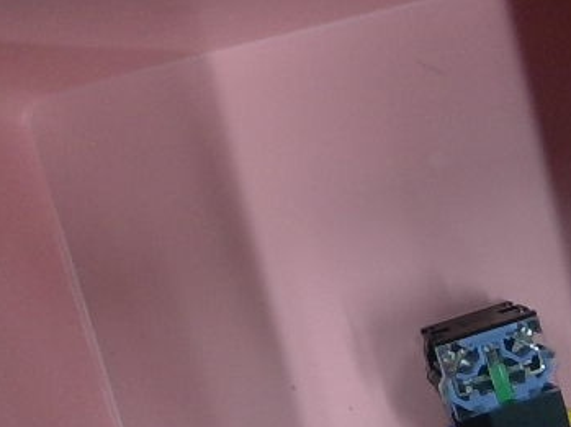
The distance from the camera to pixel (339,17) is 24 cm.
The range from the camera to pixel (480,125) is 24 cm.
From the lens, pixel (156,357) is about 24 cm away.
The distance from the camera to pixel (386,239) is 24 cm.
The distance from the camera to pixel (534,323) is 22 cm.
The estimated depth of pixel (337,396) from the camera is 25 cm.
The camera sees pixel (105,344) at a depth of 24 cm.
